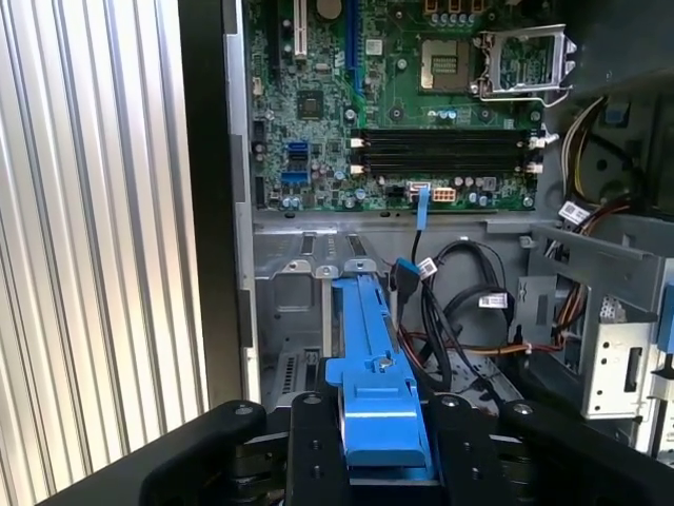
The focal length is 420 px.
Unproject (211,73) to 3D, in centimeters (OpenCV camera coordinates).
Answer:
(-5.7, -8.3, 18.6)

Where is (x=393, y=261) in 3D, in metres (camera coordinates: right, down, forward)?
(0.051, 0.004, 0.382)

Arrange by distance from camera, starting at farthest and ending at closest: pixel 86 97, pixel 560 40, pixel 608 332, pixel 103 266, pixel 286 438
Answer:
pixel 103 266, pixel 86 97, pixel 560 40, pixel 608 332, pixel 286 438

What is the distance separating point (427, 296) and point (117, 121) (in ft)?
1.001

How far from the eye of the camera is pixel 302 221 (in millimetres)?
368

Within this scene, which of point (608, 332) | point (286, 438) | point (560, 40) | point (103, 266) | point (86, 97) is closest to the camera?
point (286, 438)

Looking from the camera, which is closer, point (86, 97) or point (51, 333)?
point (86, 97)

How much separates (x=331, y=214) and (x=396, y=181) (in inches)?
2.48

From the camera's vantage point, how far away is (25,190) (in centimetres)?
36.0

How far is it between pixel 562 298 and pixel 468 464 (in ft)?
1.140

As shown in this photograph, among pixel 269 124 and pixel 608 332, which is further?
pixel 269 124

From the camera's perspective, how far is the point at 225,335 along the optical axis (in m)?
0.214

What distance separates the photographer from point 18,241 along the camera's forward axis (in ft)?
1.209

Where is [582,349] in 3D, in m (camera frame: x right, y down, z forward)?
(0.178, 0.067, 0.300)

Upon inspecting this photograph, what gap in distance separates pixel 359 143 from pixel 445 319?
16.0 centimetres

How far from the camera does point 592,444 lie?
0.095 metres

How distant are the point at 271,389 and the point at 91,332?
193 millimetres

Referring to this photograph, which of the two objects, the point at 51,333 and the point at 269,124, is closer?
the point at 269,124

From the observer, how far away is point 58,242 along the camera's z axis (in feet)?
1.212

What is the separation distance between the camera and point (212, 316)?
0.211 m

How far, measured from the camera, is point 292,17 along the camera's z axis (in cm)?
32.0

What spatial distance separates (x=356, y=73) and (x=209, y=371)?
254 millimetres

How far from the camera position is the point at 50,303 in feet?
1.250
